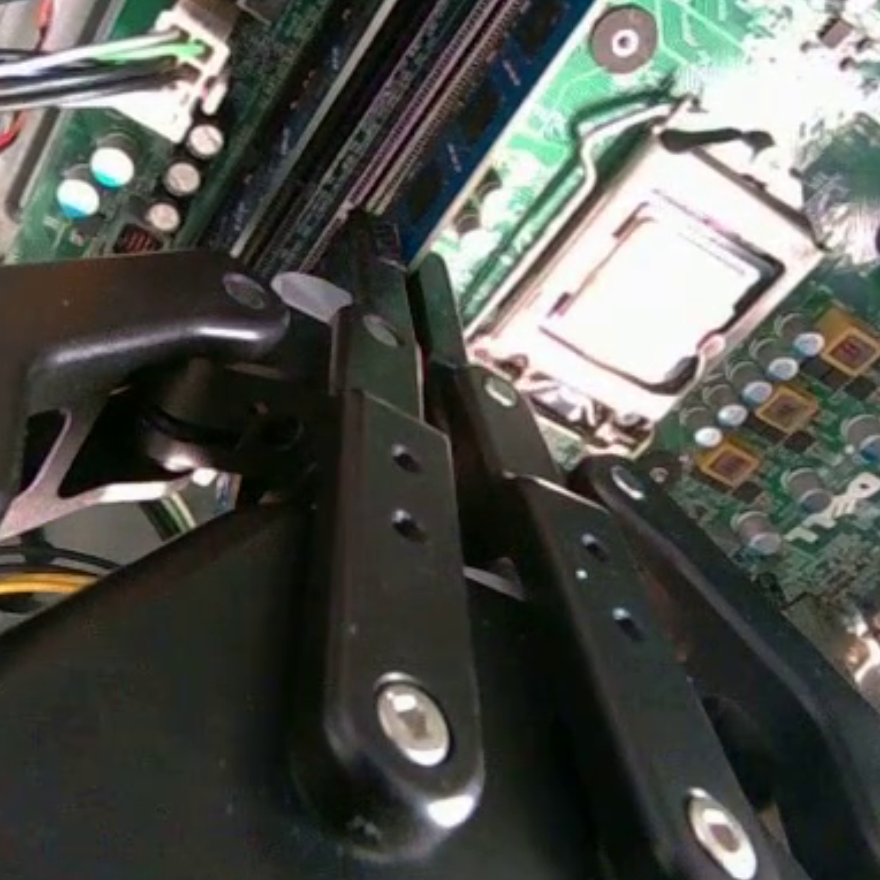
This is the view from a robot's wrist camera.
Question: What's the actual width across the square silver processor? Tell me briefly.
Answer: About 5.8cm, judging by the image.

